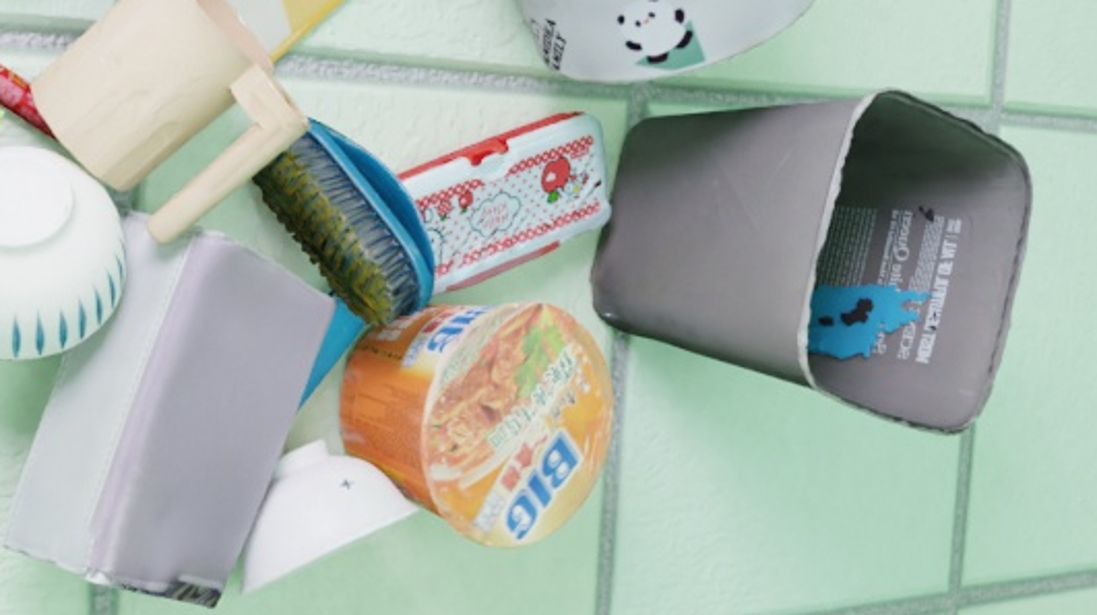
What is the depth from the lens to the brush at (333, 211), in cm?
111.7
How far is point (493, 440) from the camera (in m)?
1.119
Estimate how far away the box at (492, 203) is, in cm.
121.7
